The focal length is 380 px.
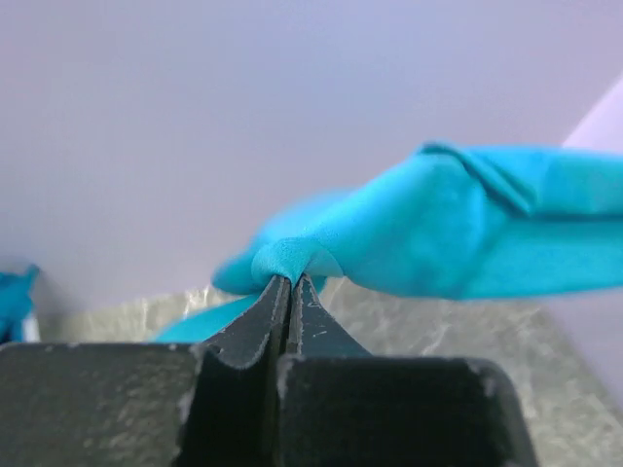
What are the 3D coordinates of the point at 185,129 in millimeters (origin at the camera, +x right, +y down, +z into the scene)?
(-142, -121, 432)

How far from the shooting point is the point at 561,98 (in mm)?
641

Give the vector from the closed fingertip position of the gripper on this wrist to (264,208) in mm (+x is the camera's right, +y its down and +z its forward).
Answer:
(-64, -59, 435)

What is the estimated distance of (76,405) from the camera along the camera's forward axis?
0.101 feet

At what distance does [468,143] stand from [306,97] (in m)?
0.334

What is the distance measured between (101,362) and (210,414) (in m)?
0.014

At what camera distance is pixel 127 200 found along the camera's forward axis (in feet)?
1.567

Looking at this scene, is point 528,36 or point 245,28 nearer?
point 245,28

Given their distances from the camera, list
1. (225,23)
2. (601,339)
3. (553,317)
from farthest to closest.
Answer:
(553,317)
(601,339)
(225,23)

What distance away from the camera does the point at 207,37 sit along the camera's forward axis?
1.195ft

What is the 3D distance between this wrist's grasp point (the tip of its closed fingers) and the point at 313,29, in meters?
0.341

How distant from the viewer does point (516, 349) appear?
2.396 feet

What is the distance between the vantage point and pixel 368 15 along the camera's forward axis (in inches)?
16.03

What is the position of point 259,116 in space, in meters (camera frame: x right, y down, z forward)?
(-0.060, -0.143, 0.454)

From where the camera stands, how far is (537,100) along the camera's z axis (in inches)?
24.52

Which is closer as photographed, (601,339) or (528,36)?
(528,36)

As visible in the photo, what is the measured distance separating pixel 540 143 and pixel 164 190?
688 millimetres

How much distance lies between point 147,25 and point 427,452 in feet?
1.319

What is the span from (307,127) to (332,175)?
0.108 m

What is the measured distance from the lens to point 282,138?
49.3cm

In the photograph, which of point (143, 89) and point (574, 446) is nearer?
point (143, 89)

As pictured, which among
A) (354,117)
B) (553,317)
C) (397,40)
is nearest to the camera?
(397,40)

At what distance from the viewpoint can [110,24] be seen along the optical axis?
327 mm

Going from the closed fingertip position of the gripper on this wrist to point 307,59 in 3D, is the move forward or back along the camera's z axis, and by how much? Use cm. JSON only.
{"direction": "forward", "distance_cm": 27.2}

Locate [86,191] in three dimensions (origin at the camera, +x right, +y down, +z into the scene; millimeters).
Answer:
(-263, -53, 444)

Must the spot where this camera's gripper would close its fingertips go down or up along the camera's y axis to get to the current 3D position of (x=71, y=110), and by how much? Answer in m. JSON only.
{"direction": "up", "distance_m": 0.141}

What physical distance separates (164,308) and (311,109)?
0.405 metres
